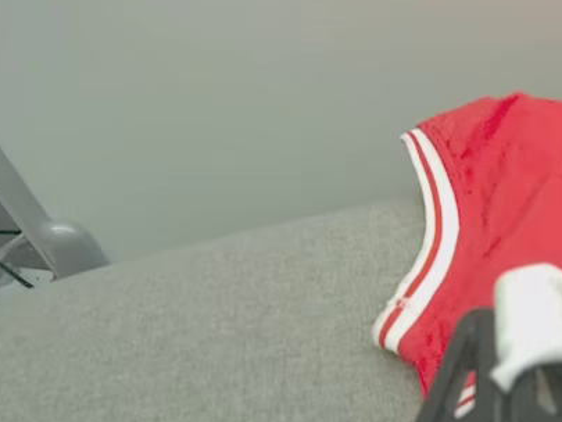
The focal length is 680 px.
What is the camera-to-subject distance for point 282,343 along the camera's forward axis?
0.28 meters

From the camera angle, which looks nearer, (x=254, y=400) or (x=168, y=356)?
(x=254, y=400)

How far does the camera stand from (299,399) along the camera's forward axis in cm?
24.9

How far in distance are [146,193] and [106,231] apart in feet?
0.19

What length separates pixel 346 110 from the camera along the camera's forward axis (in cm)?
56.3

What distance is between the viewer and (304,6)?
516 mm

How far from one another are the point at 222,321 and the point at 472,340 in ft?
0.72

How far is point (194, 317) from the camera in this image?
0.31 m

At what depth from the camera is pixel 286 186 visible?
2.009 ft

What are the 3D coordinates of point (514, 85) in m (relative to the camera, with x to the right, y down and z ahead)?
(0.186, -0.105, 0.533)

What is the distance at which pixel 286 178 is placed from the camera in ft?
1.99

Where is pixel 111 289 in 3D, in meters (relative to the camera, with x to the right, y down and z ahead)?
(-0.078, 0.039, 0.361)

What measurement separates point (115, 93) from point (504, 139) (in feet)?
1.10

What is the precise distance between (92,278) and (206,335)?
11.1 cm

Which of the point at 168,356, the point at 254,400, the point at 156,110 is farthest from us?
the point at 156,110

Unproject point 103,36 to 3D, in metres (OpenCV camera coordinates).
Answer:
(-0.118, -0.122, 0.546)

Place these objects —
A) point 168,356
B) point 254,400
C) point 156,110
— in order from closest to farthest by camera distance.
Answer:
1. point 254,400
2. point 168,356
3. point 156,110

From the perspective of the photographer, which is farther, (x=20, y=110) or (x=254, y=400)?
(x=20, y=110)

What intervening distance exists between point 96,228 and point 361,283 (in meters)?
0.41

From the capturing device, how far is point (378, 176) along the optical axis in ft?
1.96

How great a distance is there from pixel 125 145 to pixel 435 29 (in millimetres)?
262

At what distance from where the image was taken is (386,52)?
52.9 centimetres
